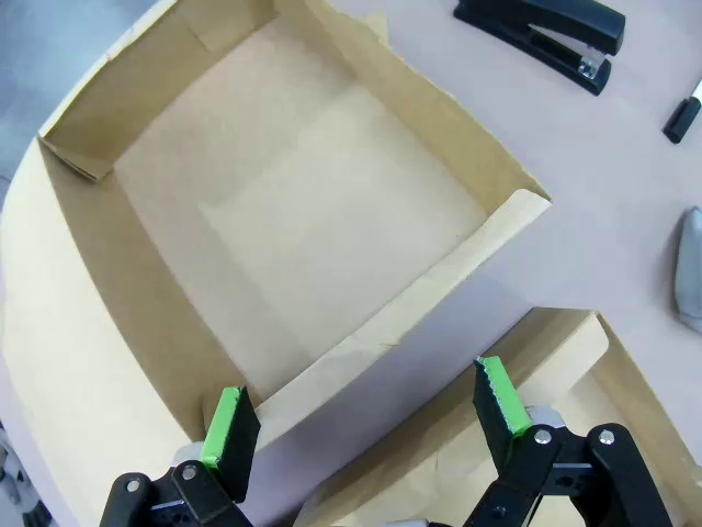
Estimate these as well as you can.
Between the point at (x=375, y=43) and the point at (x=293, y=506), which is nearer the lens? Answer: Should be the point at (x=375, y=43).
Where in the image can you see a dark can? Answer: This photo doesn't show any dark can.
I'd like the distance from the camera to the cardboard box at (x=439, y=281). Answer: It's roughly 15.8 centimeters from the lens.
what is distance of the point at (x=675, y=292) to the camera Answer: Maybe 20.5 centimeters.
